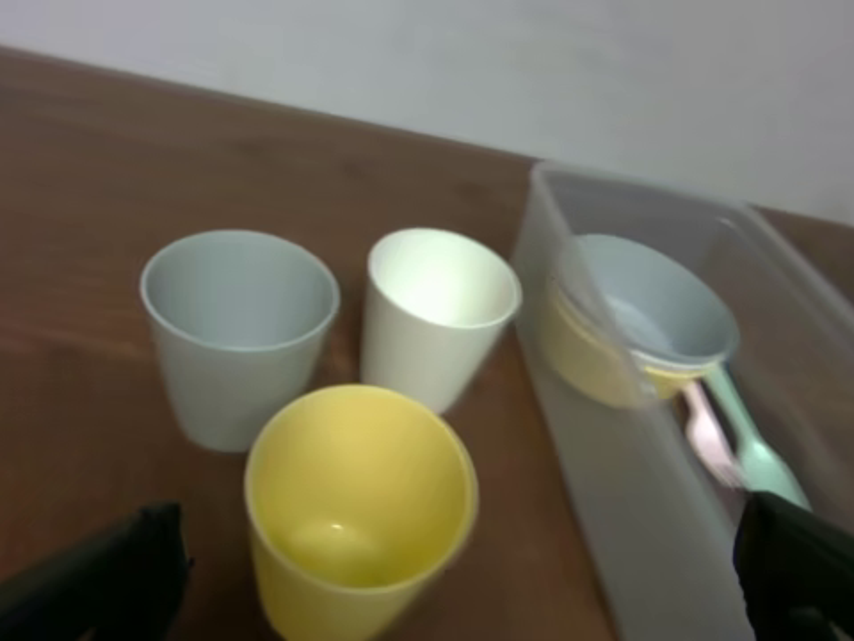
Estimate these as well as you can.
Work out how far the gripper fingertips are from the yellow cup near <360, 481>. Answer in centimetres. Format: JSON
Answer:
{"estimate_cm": 15.5}
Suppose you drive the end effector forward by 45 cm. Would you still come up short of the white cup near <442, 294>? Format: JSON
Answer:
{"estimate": false}
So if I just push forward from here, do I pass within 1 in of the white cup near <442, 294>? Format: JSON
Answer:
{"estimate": false}
